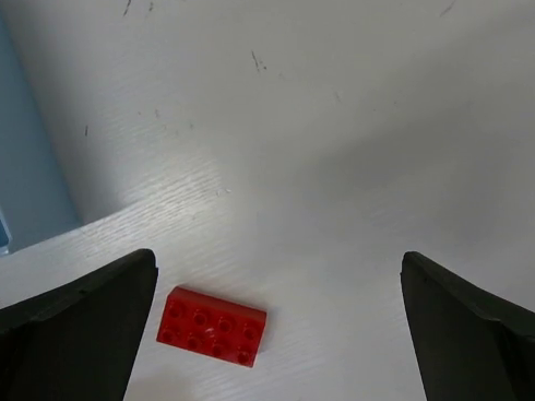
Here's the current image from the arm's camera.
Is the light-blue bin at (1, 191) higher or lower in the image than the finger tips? In the image, the light-blue bin at (1, 191) appears higher than the finger tips.
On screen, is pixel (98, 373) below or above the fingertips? Pixel (98, 373) appears below the fingertips in the photo.
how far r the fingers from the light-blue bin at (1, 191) It's 6.0 inches.
